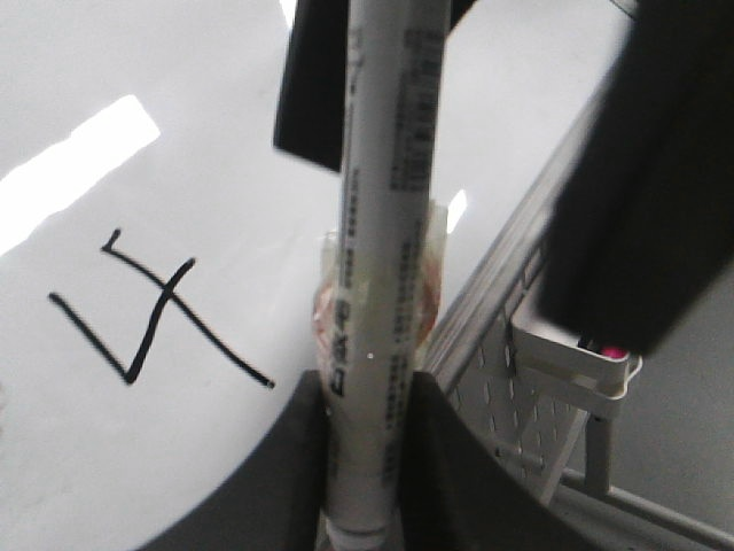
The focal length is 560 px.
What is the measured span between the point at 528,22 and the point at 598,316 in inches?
14.56

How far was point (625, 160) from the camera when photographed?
2.36 inches

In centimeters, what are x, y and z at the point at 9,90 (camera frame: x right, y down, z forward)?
(-13.8, -6.3, 22.0)

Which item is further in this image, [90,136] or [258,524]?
[90,136]

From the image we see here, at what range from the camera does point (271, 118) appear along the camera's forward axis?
0.866 ft

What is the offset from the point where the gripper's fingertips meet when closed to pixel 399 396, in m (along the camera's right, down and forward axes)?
(0.006, -0.007, -0.015)

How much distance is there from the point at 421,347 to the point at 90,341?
0.434 ft

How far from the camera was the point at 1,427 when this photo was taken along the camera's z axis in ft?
0.58

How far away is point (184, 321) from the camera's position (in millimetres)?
211

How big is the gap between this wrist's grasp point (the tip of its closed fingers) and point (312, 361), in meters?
0.11

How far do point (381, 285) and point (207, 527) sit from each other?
46 millimetres

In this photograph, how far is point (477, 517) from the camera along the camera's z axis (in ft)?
0.22

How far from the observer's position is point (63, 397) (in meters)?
0.19

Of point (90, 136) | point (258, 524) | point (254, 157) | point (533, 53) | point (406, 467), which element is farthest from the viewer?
point (533, 53)

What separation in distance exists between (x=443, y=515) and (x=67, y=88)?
0.23 meters

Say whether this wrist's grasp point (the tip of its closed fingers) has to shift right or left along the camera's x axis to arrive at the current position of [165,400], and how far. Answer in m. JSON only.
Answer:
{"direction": "left", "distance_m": 0.070}

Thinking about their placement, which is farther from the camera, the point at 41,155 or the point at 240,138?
the point at 240,138

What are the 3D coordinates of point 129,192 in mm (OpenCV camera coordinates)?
(-93, -24, 223)

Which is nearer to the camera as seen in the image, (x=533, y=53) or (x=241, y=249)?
(x=241, y=249)

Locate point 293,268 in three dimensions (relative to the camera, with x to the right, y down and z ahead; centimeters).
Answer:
(-3.1, 0.6, 23.7)

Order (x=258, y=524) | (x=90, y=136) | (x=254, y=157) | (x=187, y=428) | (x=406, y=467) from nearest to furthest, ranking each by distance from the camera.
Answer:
(x=258, y=524) < (x=406, y=467) < (x=187, y=428) < (x=90, y=136) < (x=254, y=157)

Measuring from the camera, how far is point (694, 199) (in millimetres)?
65

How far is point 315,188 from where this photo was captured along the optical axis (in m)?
0.26

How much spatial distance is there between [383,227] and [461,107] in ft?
0.81

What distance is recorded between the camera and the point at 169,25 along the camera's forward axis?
0.865 ft

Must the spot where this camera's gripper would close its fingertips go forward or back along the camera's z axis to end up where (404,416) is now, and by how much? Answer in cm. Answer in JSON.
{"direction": "back", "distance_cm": 1.9}
